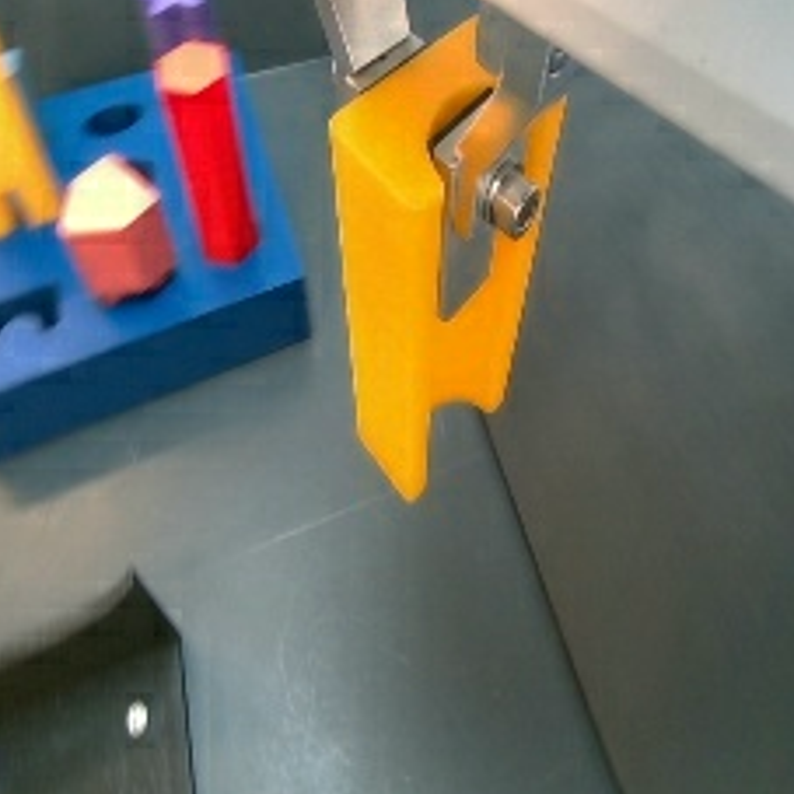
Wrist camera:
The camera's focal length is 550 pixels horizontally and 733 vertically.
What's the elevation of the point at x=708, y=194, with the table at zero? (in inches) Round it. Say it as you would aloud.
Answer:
Five inches.
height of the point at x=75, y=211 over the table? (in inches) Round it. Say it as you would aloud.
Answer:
Four inches.
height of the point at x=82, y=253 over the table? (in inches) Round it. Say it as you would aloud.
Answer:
Three inches.
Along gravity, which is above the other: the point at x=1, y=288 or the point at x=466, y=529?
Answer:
The point at x=1, y=288.
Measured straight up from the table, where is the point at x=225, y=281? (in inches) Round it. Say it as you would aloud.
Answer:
Two inches.
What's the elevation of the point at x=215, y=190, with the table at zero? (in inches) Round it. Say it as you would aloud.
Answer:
Four inches.
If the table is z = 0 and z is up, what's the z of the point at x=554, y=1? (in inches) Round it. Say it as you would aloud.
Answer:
Eleven inches.
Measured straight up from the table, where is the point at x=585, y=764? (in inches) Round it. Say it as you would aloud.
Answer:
Zero inches.
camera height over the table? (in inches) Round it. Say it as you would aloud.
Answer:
Thirteen inches.
